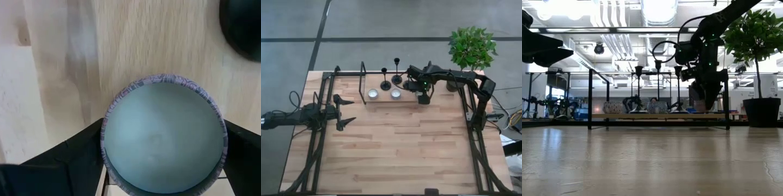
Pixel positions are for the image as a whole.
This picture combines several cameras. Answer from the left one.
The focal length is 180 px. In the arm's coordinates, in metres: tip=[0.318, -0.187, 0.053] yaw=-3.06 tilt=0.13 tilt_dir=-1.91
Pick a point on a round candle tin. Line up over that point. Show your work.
Round candle tin: pixel (164, 133)
Spot straight below the gripper: (164, 128)
Gap right in the image ≈ -0.003 m
Gap up in the image ≈ 0.003 m
Image right, in the arm's axes = (cos(yaw), sin(yaw)) = (cos(-3.06), sin(-3.06)) = (-0.997, -0.082)
Image up, in the arm's axes = (-sin(yaw), cos(yaw)) = (0.082, -0.997)
Move = gap right × image right + gap up × image up = -0.003 × (-0.997, -0.082) + 0.003 × (0.082, -0.997) = (0.003, -0.003) m
Goal = tip + move = (0.318, -0.187) + (0.003, -0.003) = (0.321, -0.190) m
Length of the move = √(0.003² + (-0.003)²) = 0.004 m
Already lined up (within 0.02 m)? 0.004 < 0.02, so yes
